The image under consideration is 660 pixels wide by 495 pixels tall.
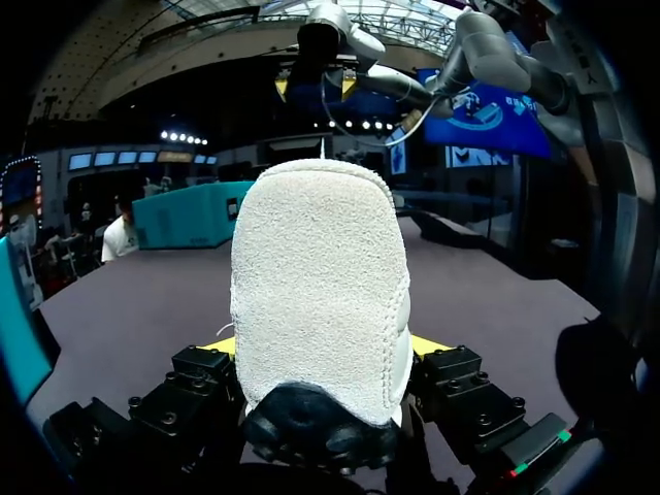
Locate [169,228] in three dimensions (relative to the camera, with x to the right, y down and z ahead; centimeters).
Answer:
(-38.3, -5.8, 42.4)

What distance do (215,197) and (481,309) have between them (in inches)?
19.86

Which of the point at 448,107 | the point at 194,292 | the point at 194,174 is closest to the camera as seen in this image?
the point at 194,292

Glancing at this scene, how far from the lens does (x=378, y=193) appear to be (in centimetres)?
6.8

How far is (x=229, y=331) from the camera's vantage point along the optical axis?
175 mm

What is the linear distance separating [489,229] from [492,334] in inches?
80.49

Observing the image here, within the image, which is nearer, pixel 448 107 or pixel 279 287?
pixel 279 287

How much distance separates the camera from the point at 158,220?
42.0 cm

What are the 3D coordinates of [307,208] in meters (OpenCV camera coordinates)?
(-0.006, -0.013, 0.064)

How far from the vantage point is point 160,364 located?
120 millimetres

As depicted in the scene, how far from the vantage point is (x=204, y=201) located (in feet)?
1.312

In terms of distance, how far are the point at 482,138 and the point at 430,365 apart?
1.684 metres

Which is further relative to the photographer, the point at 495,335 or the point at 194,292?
the point at 194,292

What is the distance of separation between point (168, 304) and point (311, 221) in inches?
9.84

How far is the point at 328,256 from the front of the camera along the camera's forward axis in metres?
0.062

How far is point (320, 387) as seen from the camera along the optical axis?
0.054 meters

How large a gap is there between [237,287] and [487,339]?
19.2 cm

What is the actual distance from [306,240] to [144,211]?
601mm

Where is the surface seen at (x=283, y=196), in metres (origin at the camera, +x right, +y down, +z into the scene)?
(-0.014, -0.017, 0.065)

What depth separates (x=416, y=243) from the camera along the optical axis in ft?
1.355

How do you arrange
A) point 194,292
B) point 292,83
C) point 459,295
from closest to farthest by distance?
point 459,295 < point 194,292 < point 292,83

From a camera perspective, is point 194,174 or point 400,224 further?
point 194,174

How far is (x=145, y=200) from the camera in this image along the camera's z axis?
15.97 inches
